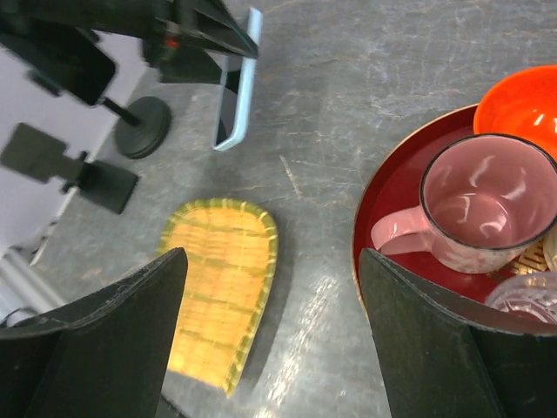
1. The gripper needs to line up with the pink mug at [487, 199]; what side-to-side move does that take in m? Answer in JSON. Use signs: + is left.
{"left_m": -0.200}
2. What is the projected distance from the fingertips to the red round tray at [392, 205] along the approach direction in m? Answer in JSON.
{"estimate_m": 0.161}
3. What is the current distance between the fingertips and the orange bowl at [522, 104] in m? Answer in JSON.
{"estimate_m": 0.309}
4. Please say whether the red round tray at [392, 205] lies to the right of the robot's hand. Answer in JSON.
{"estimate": true}
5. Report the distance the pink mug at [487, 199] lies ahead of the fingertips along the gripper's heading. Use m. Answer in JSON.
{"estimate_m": 0.129}
